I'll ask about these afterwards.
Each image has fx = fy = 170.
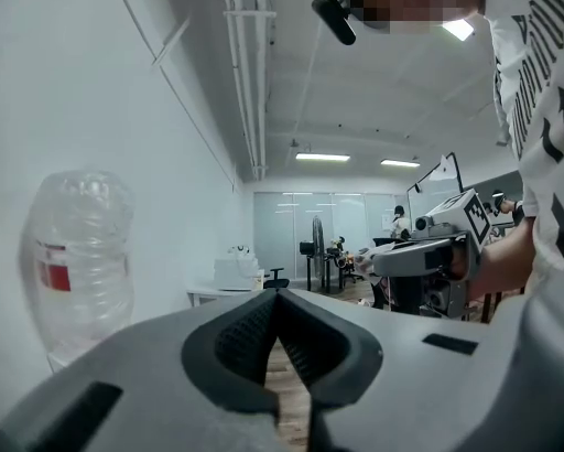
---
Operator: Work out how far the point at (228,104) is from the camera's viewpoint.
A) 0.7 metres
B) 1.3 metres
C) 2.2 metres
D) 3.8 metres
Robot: C)
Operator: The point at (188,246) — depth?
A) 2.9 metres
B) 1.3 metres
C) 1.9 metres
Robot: B)
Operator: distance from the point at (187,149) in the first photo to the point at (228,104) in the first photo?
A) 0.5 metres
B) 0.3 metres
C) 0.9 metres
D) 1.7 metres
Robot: D)
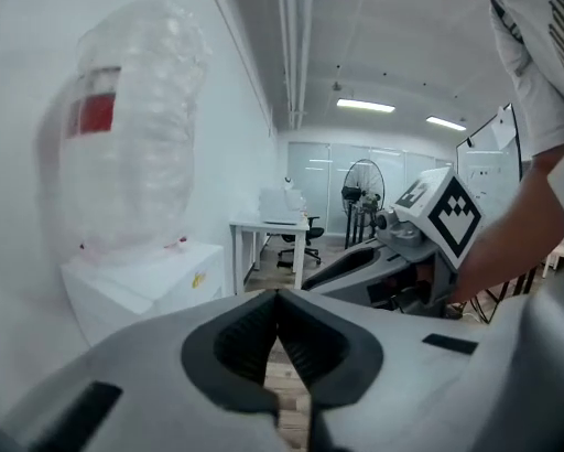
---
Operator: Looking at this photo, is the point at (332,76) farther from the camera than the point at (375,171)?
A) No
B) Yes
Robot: A)
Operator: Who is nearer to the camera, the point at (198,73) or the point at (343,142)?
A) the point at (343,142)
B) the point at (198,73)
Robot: B)
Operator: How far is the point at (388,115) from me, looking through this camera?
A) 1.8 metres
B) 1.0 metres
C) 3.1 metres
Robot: C)
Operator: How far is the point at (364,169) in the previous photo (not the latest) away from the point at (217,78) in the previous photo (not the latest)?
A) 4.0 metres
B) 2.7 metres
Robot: A)
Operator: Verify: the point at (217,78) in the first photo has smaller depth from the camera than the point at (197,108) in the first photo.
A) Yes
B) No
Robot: B)
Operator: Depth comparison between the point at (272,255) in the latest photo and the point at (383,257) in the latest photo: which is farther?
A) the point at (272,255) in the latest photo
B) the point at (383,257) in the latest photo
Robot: A)
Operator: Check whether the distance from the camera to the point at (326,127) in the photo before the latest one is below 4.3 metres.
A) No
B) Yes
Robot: B)
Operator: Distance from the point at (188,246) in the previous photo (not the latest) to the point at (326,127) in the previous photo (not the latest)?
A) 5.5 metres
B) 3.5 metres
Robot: B)
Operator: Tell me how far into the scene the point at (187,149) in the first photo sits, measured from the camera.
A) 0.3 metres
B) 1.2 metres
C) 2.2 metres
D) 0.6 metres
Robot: B)
